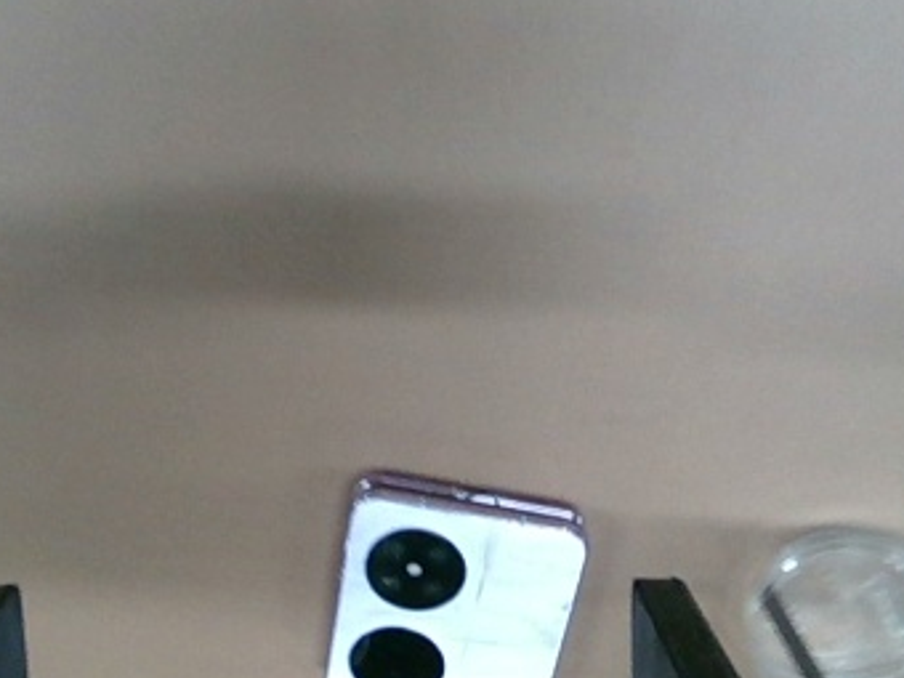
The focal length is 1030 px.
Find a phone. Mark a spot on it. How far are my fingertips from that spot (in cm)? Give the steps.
Where the fingertips would meet: pixel (329, 596), depth ≈ 16.4 cm
Phone: pixel (458, 604), depth ≈ 33.2 cm
Ahead = object depth - fingertip depth = 33.2 - 16.4 = 16.8 cm
Right of the fingertips ≈ 3.1 cm
Down from the fingertips ≈ 6.4 cm
Distance = √(ahead² + right² + down²) = √(16.8² + 3.1² + 6.4²) = 18.2 cm
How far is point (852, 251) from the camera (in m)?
0.286
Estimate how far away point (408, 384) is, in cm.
31.5
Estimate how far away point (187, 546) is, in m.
0.345
